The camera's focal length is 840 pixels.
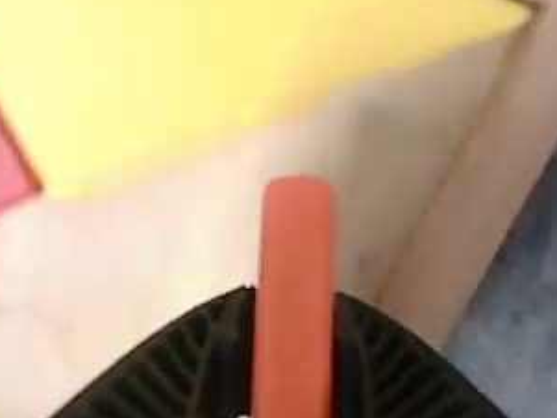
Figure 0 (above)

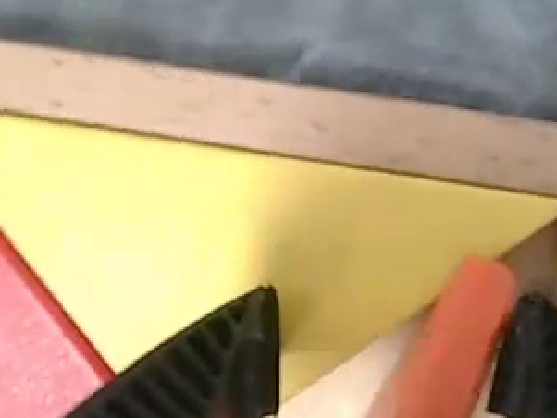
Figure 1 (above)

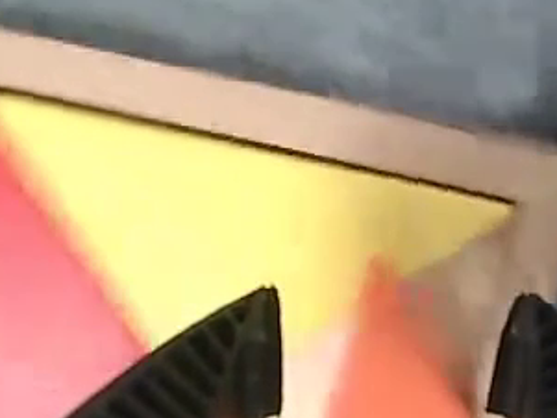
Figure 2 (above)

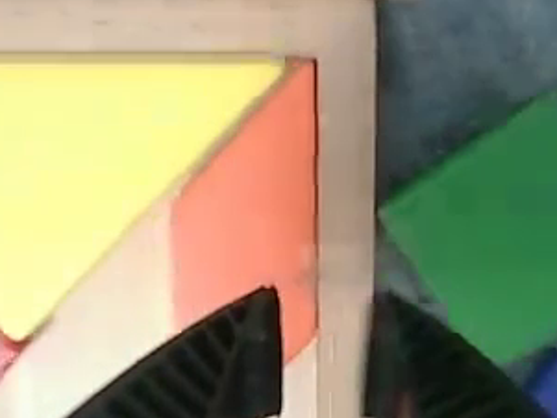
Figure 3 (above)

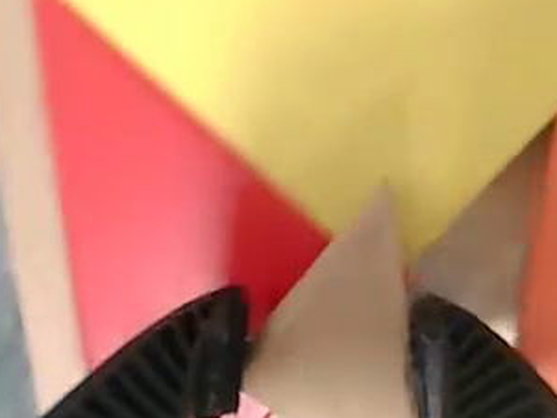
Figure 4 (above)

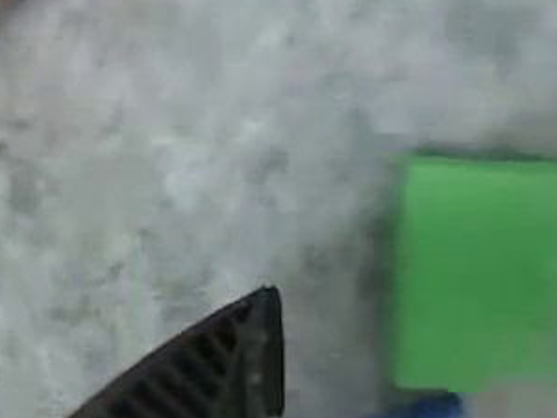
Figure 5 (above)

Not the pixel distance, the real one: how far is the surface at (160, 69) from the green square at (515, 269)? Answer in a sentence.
Between the surface at (160, 69) and the green square at (515, 269), the distance is 62 mm.
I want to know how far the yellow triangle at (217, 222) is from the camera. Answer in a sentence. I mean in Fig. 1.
The estimated depth of the yellow triangle at (217, 222) from the camera is 128 mm.
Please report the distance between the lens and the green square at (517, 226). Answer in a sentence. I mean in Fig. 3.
From where the picture was taken, the green square at (517, 226) is about 141 mm away.
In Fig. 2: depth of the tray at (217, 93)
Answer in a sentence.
The tray at (217, 93) lies at roughly 152 mm from the camera.
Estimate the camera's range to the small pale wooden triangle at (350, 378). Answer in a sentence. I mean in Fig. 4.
The small pale wooden triangle at (350, 378) lies at roughly 119 mm from the camera.
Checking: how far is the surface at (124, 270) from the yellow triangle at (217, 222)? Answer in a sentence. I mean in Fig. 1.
Between the surface at (124, 270) and the yellow triangle at (217, 222), the distance is 17 mm.
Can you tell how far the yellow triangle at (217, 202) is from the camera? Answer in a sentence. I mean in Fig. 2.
In camera coordinates, the yellow triangle at (217, 202) has a depth of 156 mm.
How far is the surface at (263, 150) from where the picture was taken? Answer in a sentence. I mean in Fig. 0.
The photo places the surface at (263, 150) at a depth of 124 mm.
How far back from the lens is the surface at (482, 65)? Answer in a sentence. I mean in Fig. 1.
The surface at (482, 65) appears at a camera distance of 123 mm.
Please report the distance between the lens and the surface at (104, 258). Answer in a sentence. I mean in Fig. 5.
The surface at (104, 258) appears at a camera distance of 131 mm.
